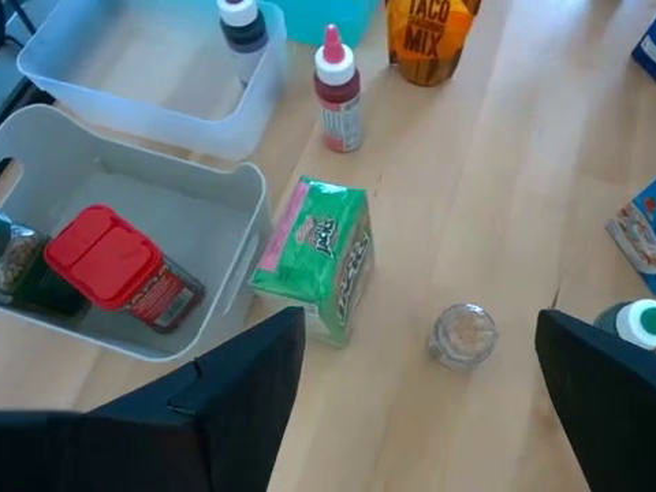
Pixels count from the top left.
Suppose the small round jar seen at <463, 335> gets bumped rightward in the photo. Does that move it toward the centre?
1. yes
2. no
2. no

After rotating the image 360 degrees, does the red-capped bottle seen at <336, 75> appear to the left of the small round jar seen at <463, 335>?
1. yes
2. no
1. yes

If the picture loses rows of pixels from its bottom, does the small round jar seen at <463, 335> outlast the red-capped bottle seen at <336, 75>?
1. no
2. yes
1. no

